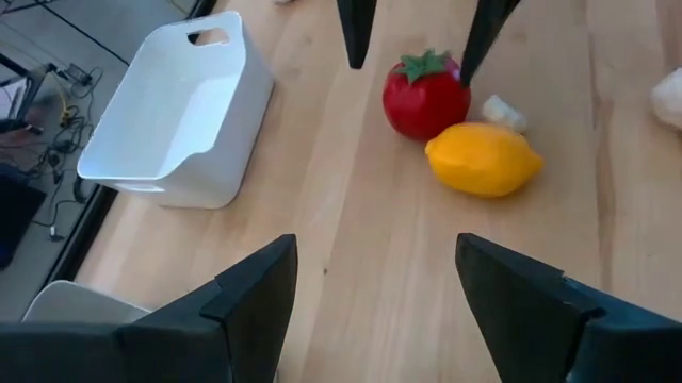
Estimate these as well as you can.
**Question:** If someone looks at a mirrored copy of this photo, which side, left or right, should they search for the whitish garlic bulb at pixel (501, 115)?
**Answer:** left

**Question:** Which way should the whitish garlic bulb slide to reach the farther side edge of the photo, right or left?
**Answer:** left

